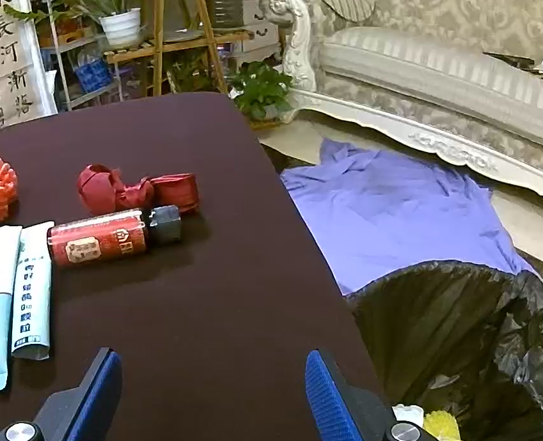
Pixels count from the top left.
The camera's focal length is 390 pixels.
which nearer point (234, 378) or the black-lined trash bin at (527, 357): Point (234, 378)
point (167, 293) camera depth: 178 mm
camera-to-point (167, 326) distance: 162 mm
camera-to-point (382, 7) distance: 1819 mm
